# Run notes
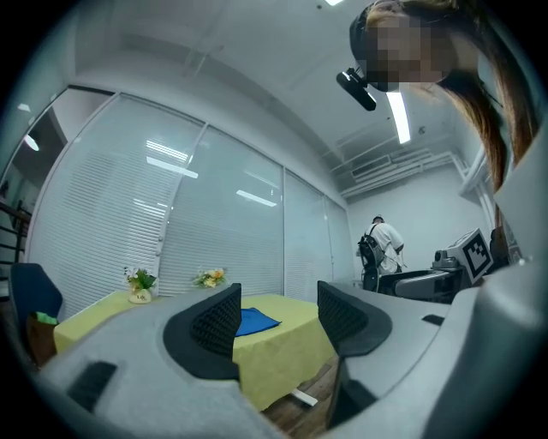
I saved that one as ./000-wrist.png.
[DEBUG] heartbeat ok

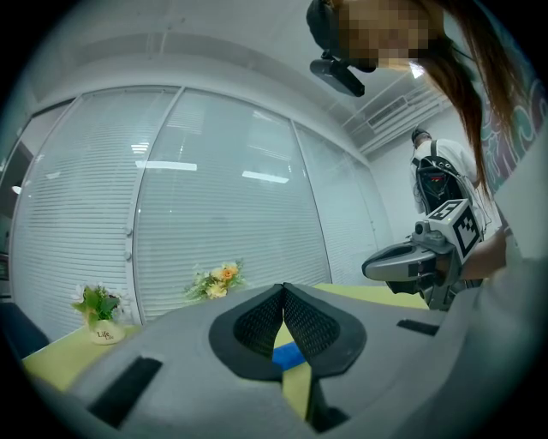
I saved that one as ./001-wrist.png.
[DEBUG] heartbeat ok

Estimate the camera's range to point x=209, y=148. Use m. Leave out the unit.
0.64
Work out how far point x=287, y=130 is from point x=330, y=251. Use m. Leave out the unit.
1.14
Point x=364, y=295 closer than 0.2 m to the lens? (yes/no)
no
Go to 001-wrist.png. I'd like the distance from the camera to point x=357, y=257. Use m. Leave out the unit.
1.08
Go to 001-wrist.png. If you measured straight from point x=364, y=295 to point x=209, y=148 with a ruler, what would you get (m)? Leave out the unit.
1.06
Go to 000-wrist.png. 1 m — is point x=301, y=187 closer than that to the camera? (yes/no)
no
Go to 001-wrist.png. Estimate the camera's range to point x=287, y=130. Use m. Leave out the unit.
1.09
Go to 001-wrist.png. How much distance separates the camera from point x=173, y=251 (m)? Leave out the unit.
0.44
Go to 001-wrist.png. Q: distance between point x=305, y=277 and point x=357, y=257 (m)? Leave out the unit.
0.68
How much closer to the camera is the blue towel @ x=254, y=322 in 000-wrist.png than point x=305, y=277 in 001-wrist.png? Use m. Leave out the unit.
0.25
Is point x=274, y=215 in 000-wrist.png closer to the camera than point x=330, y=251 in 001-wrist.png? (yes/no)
no
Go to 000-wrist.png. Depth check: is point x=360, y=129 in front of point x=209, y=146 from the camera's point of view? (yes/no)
no
